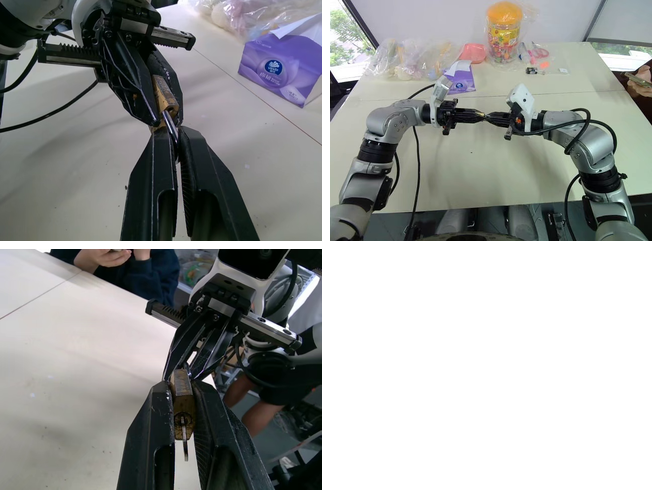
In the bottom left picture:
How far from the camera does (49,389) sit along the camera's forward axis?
0.23 m

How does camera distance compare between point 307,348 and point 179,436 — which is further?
point 307,348

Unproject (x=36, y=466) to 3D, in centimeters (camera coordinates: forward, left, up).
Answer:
(16.5, 10.4, -8.1)

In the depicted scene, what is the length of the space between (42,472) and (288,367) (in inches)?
13.65

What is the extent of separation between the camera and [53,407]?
0.697 feet

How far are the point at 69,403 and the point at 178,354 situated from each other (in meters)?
0.17

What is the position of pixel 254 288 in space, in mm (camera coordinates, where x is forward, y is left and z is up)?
(136, -65, 57)

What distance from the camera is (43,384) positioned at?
0.23 metres

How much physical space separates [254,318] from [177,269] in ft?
2.31

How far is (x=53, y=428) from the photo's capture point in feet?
0.64

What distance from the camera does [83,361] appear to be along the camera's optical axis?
0.29 metres

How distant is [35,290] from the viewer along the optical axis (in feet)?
1.26

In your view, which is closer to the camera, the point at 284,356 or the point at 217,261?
the point at 217,261

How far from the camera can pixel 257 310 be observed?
14.6cm

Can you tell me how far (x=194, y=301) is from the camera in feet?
0.49

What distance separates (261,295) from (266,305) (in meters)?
0.11

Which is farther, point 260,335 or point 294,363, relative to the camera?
point 294,363

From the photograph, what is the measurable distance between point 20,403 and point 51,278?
1.233 ft

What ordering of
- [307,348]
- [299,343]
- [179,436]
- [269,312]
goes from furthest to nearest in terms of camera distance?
[307,348]
[269,312]
[299,343]
[179,436]

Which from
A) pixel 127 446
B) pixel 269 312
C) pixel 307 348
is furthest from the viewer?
pixel 307 348

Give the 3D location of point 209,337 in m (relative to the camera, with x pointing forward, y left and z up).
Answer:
(0.134, -0.033, 0.022)

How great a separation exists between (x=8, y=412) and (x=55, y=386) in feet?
0.18

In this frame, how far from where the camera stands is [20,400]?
203 millimetres
